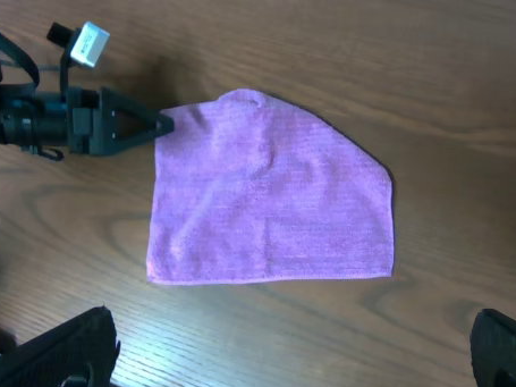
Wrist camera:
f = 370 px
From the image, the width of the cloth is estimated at 29 cm.
